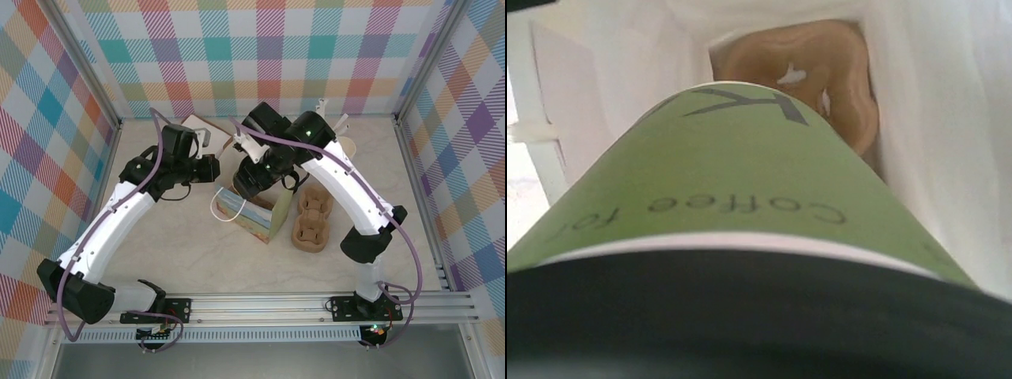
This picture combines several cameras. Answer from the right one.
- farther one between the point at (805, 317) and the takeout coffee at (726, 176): the takeout coffee at (726, 176)
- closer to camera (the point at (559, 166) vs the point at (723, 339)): the point at (723, 339)
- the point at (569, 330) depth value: 39 mm
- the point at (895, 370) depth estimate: 39 mm
